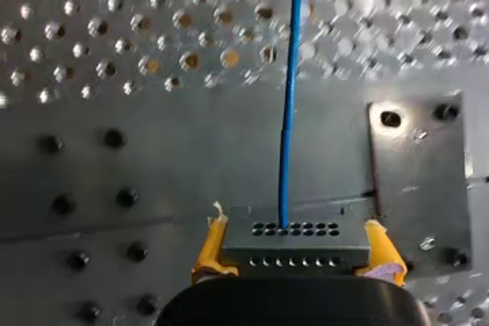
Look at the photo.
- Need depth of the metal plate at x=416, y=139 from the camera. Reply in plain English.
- 21.4 cm, roughly.
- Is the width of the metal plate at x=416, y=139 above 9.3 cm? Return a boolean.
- False
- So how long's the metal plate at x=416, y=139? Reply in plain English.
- That's around 9.6 cm.
